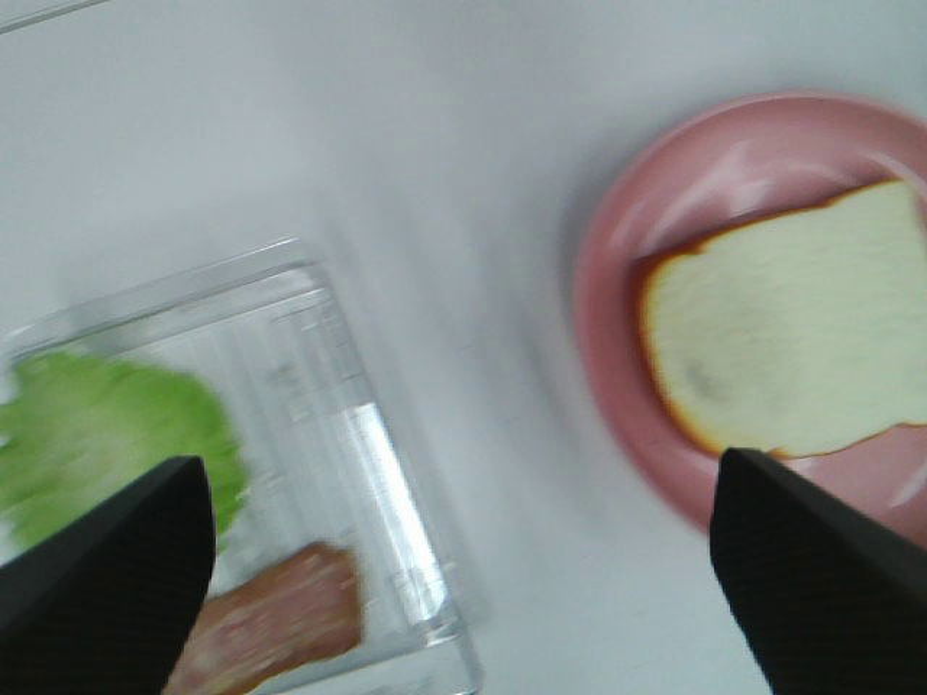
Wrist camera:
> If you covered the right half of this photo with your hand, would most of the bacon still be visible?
Yes.
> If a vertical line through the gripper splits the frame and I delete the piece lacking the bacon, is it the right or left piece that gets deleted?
Right.
